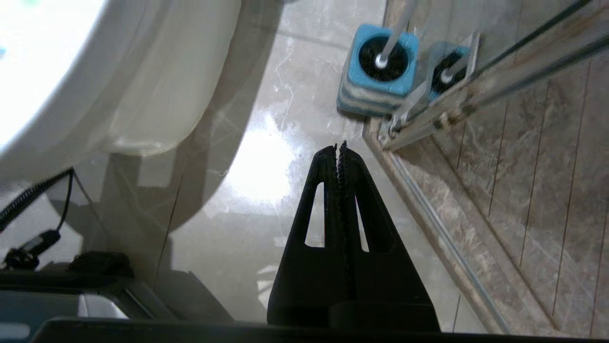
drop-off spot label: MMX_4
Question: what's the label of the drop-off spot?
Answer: the drop-off spot label is MMX_4.

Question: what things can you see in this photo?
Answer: i can see a rounded white fixture, a square holder with a handle sticking up from it, a glass panel with a frame, a coiled black cord, a tiled floor and a black gripper.

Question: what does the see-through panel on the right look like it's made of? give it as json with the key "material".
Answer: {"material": "glass"}

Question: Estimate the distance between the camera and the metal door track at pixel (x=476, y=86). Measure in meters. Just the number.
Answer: 0.279

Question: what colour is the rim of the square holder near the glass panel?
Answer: the rim is light blue.

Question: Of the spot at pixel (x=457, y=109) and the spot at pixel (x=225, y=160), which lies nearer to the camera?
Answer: spot at pixel (x=457, y=109)

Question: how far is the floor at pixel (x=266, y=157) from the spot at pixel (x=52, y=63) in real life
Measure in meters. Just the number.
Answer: 0.420

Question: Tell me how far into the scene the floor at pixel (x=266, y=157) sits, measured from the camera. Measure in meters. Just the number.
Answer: 0.617

